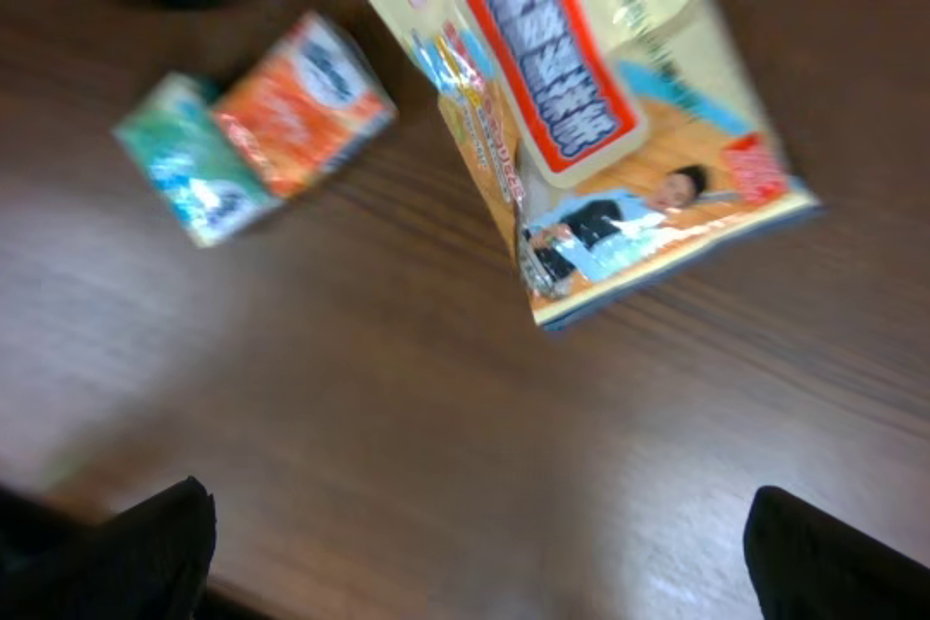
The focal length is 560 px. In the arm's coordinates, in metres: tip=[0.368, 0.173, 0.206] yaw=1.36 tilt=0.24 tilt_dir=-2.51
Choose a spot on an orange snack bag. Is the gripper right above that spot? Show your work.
Orange snack bag: at (307, 105)
Going straight down, the gripper lands at: (549, 280)
Offset right in the picture ~ -0.118 m
Offset up in the picture ~ 0.082 m
Picture right, in the arm's axes = (cos(yaw), sin(yaw)) = (cos(1.36), sin(1.36)) = (0.209, 0.978)
Picture up, in the arm's axes = (-sin(yaw), cos(yaw)) = (-0.978, 0.209)
Move = offset right * picture right + offset up * picture up = -0.118 * (0.209, 0.978) + 0.082 * (-0.978, 0.209) = (-0.105, -0.098) m
New position = tip + move = (0.368, 0.173) + (-0.105, -0.098) = (0.263, 0.075) m
Length of the move = sqrt((-0.105)**2 + (-0.098)**2) = 0.144 m
Lined up (within 0.02 m)? 0.144 >= 0.02, so no
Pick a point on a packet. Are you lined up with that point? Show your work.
Packet: at (613, 136)
Going straight down, the gripper lands at: (549, 280)
Offset right in the picture ~ 0.026 m
Offset up in the picture ~ 0.067 m
Picture right, in the arm's axes = (cos(yaw), sin(yaw)) = (cos(1.36), sin(1.36)) = (0.209, 0.978)
Picture up, in the arm's axes = (-sin(yaw), cos(yaw)) = (-0.978, 0.209)
Move = offset right * picture right + offset up * picture up = 0.026 * (0.209, 0.978) + 0.067 * (-0.978, 0.209) = (-0.060, 0.039) m
New position = tip + move = (0.368, 0.173) + (-0.060, 0.039) = (0.308, 0.212) m
Length of the move = sqrt((-0.060)**2 + 0.039**2) = 0.072 m
Lined up (within 0.02 m)? 0.072 >= 0.02, so no
